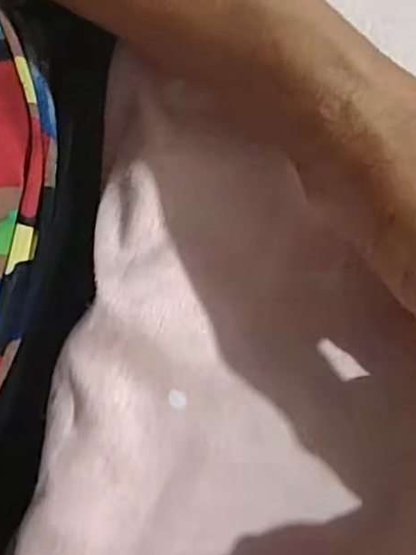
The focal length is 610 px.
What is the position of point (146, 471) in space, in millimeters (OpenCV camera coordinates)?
(-21, 61, 217)

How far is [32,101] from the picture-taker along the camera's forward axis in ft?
0.724

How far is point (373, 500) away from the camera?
0.741 ft

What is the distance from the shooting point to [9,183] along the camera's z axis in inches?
8.65

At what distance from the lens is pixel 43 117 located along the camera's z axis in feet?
0.742

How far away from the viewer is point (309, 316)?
0.725 ft

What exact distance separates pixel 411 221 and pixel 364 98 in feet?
0.108

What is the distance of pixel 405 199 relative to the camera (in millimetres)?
148

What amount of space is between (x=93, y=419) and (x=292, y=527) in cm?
7.4

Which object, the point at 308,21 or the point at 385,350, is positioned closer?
the point at 308,21

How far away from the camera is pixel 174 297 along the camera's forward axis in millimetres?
211

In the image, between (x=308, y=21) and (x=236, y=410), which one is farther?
(x=236, y=410)

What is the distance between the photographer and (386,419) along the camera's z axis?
226mm

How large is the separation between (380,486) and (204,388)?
66mm

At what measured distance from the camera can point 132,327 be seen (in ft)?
0.691

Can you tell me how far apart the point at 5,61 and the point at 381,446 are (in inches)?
7.52

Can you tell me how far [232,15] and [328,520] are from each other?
0.541 ft

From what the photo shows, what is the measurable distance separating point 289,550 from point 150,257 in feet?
0.338

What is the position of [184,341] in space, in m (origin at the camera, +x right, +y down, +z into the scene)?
(-0.008, 0.020, 0.214)

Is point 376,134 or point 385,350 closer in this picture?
point 376,134

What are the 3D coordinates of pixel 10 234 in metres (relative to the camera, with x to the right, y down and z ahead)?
(-0.073, -0.016, 0.223)
